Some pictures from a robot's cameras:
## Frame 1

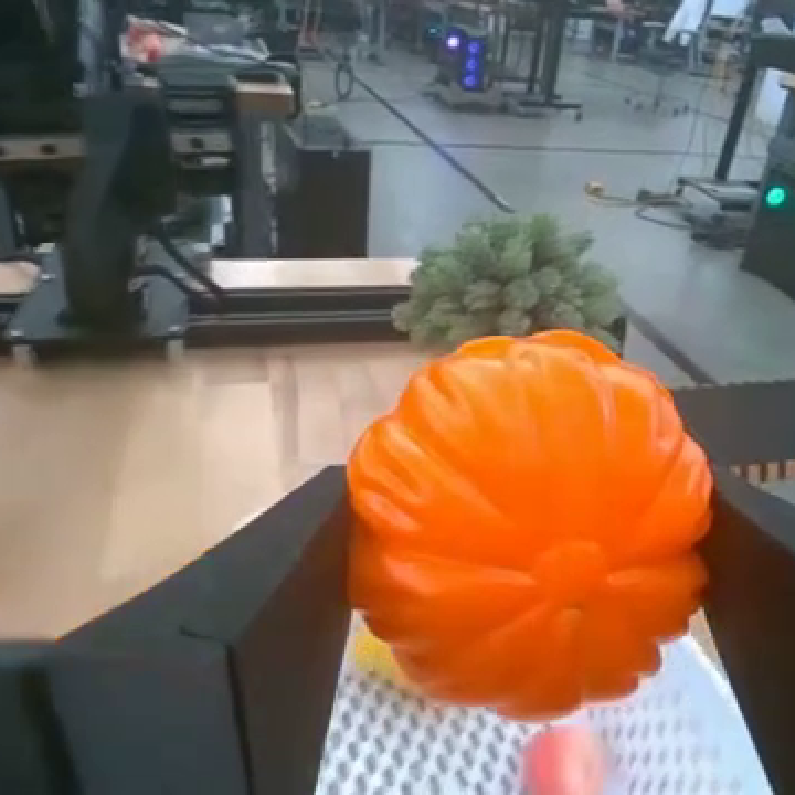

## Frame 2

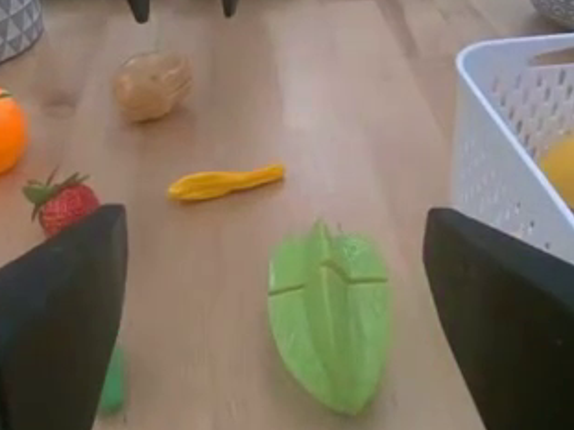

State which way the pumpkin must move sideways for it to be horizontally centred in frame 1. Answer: Left.
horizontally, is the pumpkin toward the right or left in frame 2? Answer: Left.
